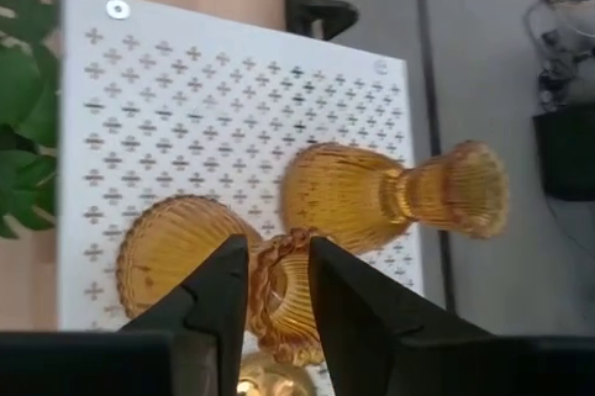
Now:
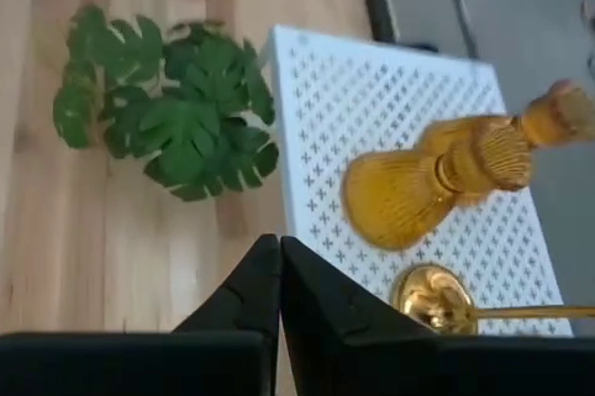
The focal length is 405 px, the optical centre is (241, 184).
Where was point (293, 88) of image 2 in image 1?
[87, 96]
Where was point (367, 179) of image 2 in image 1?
[179, 256]
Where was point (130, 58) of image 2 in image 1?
out of view
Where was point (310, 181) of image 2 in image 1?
[97, 252]
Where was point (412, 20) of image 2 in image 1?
out of view
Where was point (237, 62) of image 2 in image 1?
out of view
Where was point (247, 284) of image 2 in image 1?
on the gripper
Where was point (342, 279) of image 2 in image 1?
on the gripper
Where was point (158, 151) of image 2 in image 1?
out of view
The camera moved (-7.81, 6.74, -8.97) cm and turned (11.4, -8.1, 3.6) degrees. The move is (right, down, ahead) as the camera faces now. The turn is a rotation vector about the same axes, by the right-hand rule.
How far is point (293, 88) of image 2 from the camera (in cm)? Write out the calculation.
In image 1: (87, 96)
Lens distortion: small
With the camera's turn undone = (87, 96) rotated by (-11.4, 8.1, -3.6) degrees = (150, 187)
Shift in x = 150 − 293 = -143 px
Pixels from centre = 150 − 241 = -91 px
Depth = (focal length × move right − pixels from centre × move ahead) / shift = (405 × (-7.81) − (-91) × (-8.97)) / (-143) = (-3163.05 − 816.27) / (-143) = -3979.32 / (-143) = 27.8 cm
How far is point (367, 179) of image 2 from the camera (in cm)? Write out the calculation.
In image 1: (179, 256)
Lens distortion: small
With the camera's turn undone = (179, 256) rotated by (-11.4, 8.1, -3.6) degrees = (242, 344)
Shift in y = 344 − 179 = 165 px
Pixels from centre = 344 − 184 = 160 px
Depth = (focal length × move down − pixels from centre × move ahead) / shift = (405 × 6.74 − 160 × (-8.97)) / 165 = (2729.7 − (-1435.2)) / 165 = 4164.9 / 165 = 25.2 cm
